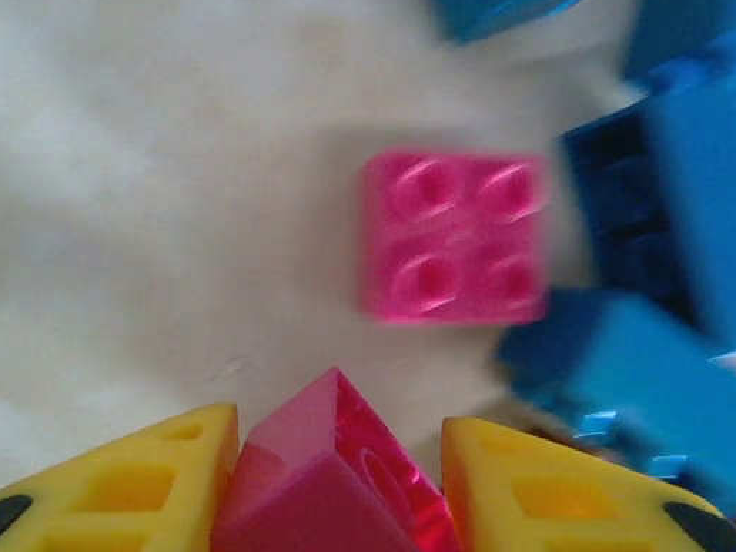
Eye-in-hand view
### Rotating the image by a half turn, which half holds the blue brick @ column 675, row 200, left or right?
left

### Suppose the planner flips the frame vertically. Which side, left or right, holds the blue lego @ column 609, row 364?
right

### Suppose the wrist-camera picture is spun 180 degrees. Of the blue lego @ column 609, row 364 or the blocky pink plastic lego @ column 451, row 218, which ends up closer to the image's top?
the blue lego

### Moving from the blue brick @ column 675, row 200 to the blocky pink plastic lego @ column 451, row 218, does the horizontal pixel coordinate increase?
no

### If only the right half of the picture were kept, would the blue lego @ column 609, row 364 be cropped out?
no

